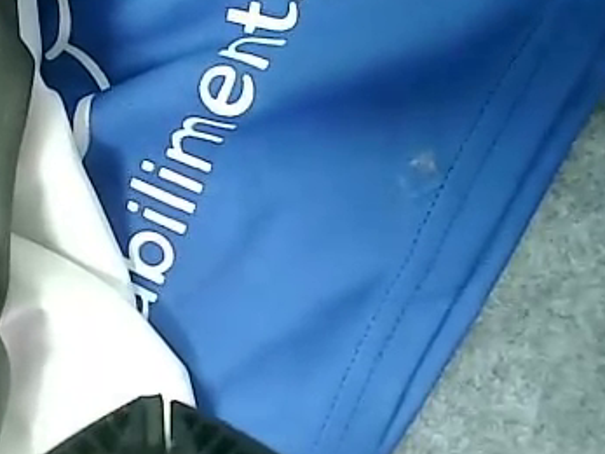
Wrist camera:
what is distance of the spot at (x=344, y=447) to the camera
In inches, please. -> 8.6 inches
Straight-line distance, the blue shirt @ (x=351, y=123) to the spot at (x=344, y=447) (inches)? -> 3.5 inches
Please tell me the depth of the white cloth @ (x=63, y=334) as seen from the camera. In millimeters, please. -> 204 millimeters
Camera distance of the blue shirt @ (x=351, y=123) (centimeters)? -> 20.4 centimeters
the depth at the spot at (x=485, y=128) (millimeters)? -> 205 millimeters
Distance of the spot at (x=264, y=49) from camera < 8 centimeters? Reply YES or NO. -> NO
